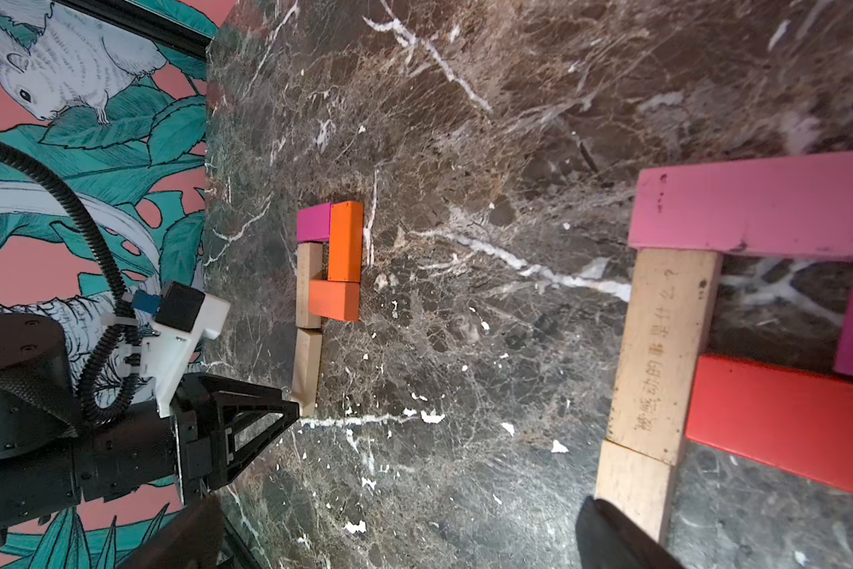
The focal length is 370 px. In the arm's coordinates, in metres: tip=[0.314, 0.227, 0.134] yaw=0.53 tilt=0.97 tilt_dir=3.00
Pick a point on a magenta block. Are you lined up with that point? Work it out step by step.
Magenta block: pixel (313, 219)
Spot straight below the gripper: (592, 435)
Gap right in the image ~ -0.230 m
Gap up in the image ~ 0.139 m
Image right, in the arm's axes = (cos(yaw), sin(yaw)) = (cos(0.53), sin(0.53)) = (0.863, 0.506)
Image up, in the arm's axes = (-sin(yaw), cos(yaw)) = (-0.506, 0.863)
Move = gap right * image right + gap up * image up = -0.230 * (0.863, 0.506) + 0.139 * (-0.506, 0.863) = (-0.269, 0.004) m
Goal = tip + move = (0.314, 0.227) + (-0.269, 0.004) = (0.045, 0.231) m
Length of the move = sqrt((-0.269)**2 + 0.004**2) = 0.269 m
Lined up (within 0.02 m)? 0.269 >= 0.02, so no
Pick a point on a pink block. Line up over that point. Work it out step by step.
Pink block: pixel (787, 207)
Spot straight below the gripper: (592, 435)
Gap right in the image ~ 0.067 m
Gap up in the image ~ 0.081 m
Image right, in the arm's axes = (cos(yaw), sin(yaw)) = (cos(0.53), sin(0.53)) = (0.863, 0.506)
Image up, in the arm's axes = (-sin(yaw), cos(yaw)) = (-0.506, 0.863)
Move = gap right * image right + gap up * image up = 0.067 * (0.863, 0.506) + 0.081 * (-0.506, 0.863) = (0.017, 0.104) m
Goal = tip + move = (0.314, 0.227) + (0.017, 0.104) = (0.331, 0.331) m
Length of the move = sqrt(0.017**2 + 0.104**2) = 0.105 m
Lined up before the move (within 0.02 m)? 0.105 >= 0.02, so no
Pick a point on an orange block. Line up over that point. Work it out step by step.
Orange block: pixel (346, 214)
Spot straight below the gripper: (592, 435)
Gap right in the image ~ -0.176 m
Gap up in the image ~ 0.132 m
Image right, in the arm's axes = (cos(yaw), sin(yaw)) = (cos(0.53), sin(0.53)) = (0.863, 0.506)
Image up, in the arm's axes = (-sin(yaw), cos(yaw)) = (-0.506, 0.863)
Move = gap right * image right + gap up * image up = -0.176 * (0.863, 0.506) + 0.132 * (-0.506, 0.863) = (-0.219, 0.025) m
Goal = tip + move = (0.314, 0.227) + (-0.219, 0.025) = (0.095, 0.252) m
Length of the move = sqrt((-0.219)**2 + 0.025**2) = 0.220 m
Lined up before the move (within 0.02 m)? 0.220 >= 0.02, so no
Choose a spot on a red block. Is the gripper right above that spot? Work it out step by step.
Red block: pixel (746, 397)
Spot straight below the gripper: (592, 435)
Gap right in the image ~ 0.056 m
Gap up in the image ~ 0.024 m
Image right, in the arm's axes = (cos(yaw), sin(yaw)) = (cos(0.53), sin(0.53)) = (0.863, 0.506)
Image up, in the arm's axes = (-sin(yaw), cos(yaw)) = (-0.506, 0.863)
Move = gap right * image right + gap up * image up = 0.056 * (0.863, 0.506) + 0.024 * (-0.506, 0.863) = (0.036, 0.049) m
Goal = tip + move = (0.314, 0.227) + (0.036, 0.049) = (0.350, 0.276) m
Length of the move = sqrt(0.036**2 + 0.049**2) = 0.061 m
Lined up (within 0.02 m)? 0.061 >= 0.02, so no
